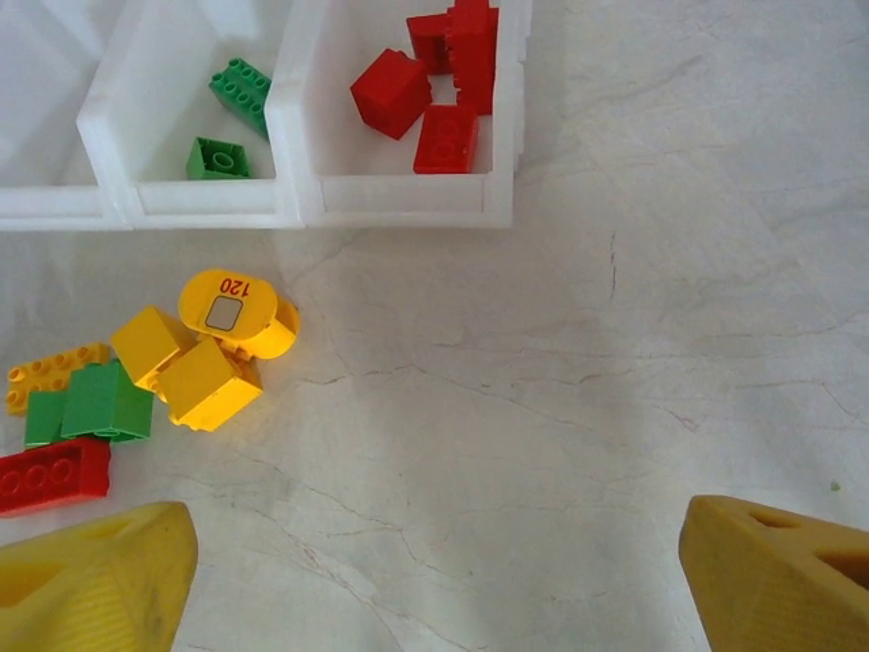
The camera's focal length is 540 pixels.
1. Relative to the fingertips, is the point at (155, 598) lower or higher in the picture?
lower
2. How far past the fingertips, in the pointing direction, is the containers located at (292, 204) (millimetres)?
239
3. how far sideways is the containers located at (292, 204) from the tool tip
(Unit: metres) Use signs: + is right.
-0.081
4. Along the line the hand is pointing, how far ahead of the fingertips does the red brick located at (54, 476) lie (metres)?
0.158
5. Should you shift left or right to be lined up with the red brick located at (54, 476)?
left
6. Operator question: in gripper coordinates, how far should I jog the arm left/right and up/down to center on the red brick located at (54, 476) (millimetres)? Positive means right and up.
[-210, -131]
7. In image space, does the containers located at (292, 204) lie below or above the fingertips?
above
